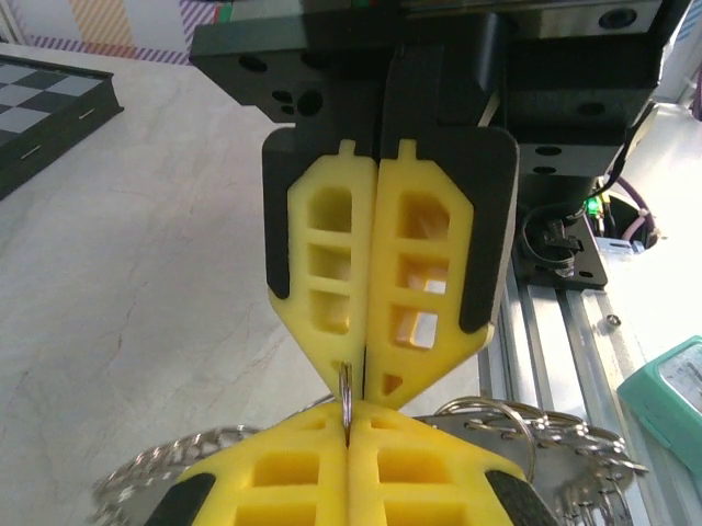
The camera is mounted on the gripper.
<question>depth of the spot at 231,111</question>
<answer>0.514 m</answer>
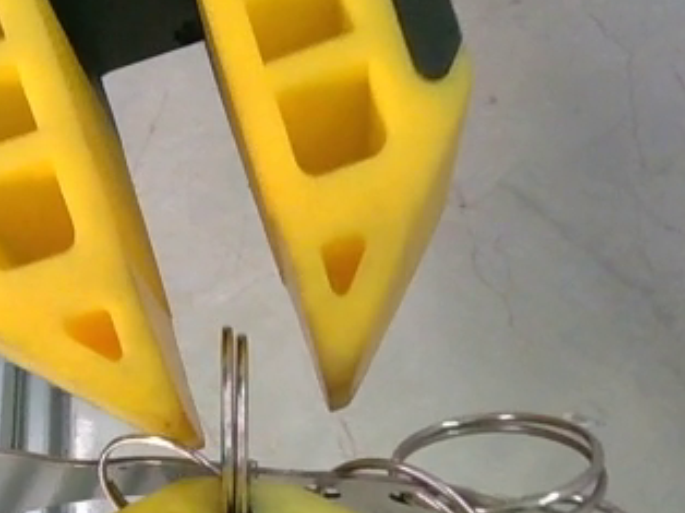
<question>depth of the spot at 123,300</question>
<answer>0.089 m</answer>
